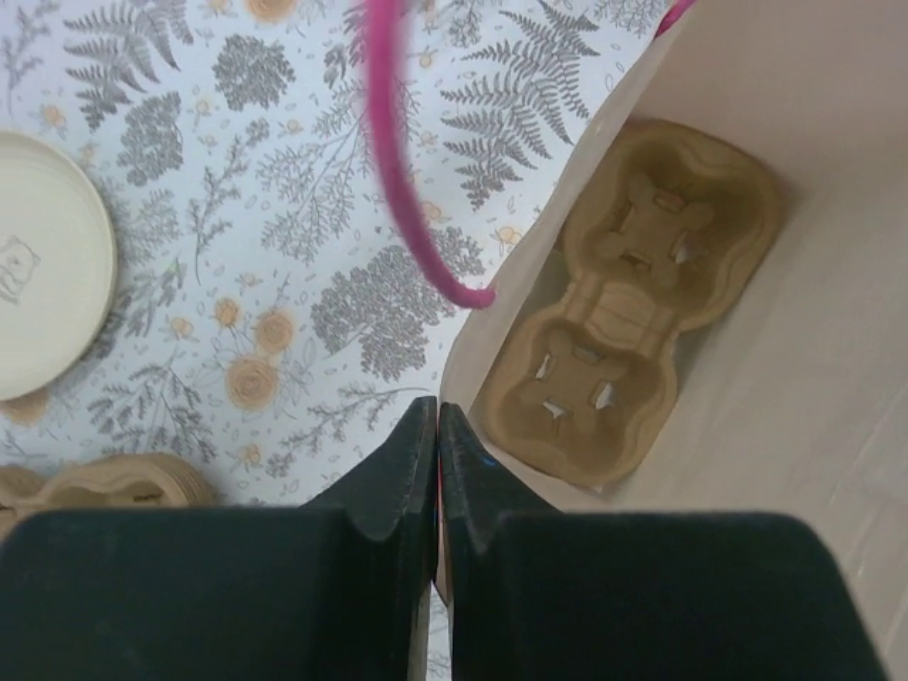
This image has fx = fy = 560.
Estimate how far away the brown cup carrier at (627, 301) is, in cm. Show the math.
Physical size ≈ 20.7 cm
Edge pixels: (530, 464), (722, 142)
Size in the image = √((722 - 530)² + (464 - 142)²) = 375 px
Distance from the camera = focal length × physical size / size in the image = 560 × 20.7 / 375 = 30.9 cm
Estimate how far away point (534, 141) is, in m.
0.393
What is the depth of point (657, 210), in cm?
31.2
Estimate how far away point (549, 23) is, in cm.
39.4
